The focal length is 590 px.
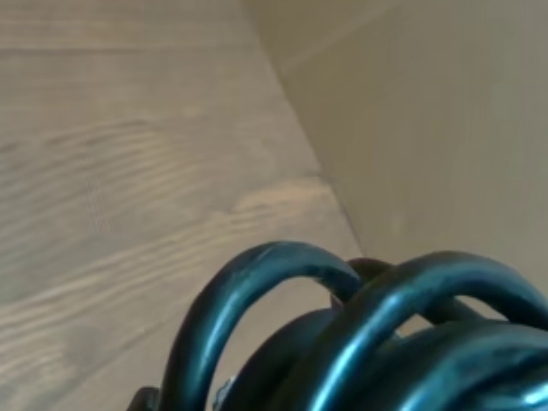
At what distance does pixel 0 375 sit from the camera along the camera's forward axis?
1.271ft

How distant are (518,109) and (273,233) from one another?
0.338 m

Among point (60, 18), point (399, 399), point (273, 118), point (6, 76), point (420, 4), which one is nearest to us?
point (399, 399)

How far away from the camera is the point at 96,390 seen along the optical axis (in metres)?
0.445

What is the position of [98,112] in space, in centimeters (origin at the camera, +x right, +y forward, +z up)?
(-17.4, 56.2, 9.1)

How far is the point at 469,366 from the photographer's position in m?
0.073

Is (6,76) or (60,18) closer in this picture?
(6,76)

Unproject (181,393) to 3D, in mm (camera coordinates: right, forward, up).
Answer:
(-13, 79, -26)

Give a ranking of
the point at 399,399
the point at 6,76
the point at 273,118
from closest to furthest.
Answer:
the point at 399,399 → the point at 6,76 → the point at 273,118

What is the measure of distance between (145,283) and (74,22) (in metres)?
0.279

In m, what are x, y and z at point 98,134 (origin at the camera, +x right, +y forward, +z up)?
(-0.170, 0.551, 0.069)

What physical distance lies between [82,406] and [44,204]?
166 mm

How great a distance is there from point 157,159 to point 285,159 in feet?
0.841

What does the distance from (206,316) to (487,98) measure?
0.757 meters

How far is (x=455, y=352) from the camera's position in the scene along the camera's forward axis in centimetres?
7.4

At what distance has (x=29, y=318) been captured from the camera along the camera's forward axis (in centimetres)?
42.2

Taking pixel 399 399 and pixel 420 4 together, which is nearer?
pixel 399 399

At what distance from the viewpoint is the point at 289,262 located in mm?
93

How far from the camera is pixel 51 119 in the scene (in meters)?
0.512

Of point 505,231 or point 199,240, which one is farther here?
point 505,231

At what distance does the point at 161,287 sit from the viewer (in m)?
0.542

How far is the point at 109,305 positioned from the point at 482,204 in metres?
0.528

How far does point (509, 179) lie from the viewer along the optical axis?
785mm
